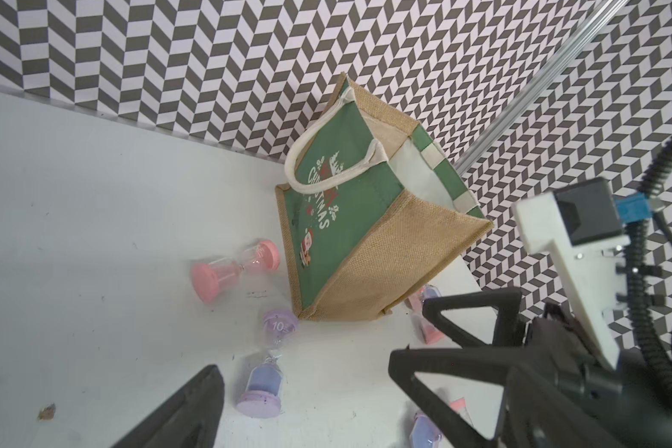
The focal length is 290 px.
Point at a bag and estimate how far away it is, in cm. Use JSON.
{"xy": [380, 220], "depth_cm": 30.9}
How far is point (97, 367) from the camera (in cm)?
25.9
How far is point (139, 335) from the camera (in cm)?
29.0
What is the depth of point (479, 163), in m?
0.860
